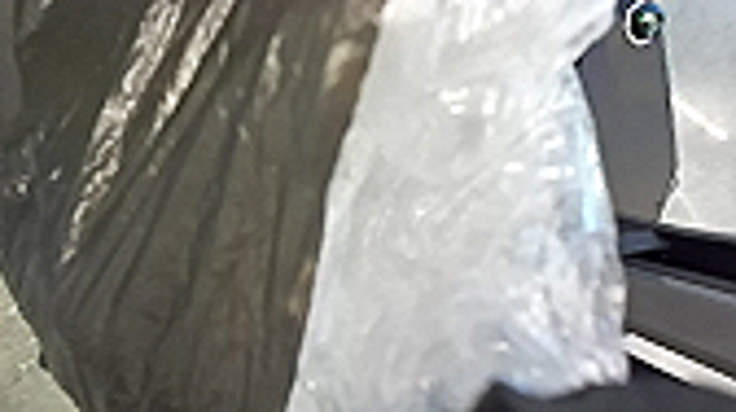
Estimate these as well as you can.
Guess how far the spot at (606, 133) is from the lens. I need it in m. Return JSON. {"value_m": 0.505}
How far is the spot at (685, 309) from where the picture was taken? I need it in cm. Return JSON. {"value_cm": 18.7}
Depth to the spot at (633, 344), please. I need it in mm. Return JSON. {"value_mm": 192}
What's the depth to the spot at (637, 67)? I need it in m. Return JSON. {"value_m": 0.519}
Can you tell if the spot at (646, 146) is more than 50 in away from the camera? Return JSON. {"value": false}
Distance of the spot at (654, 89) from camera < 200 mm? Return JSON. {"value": false}
